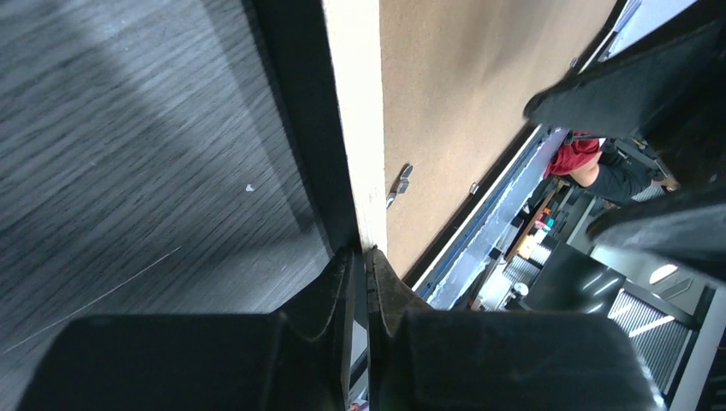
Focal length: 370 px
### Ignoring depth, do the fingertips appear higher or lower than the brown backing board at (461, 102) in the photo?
lower

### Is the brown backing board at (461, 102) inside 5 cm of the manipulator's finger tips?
no

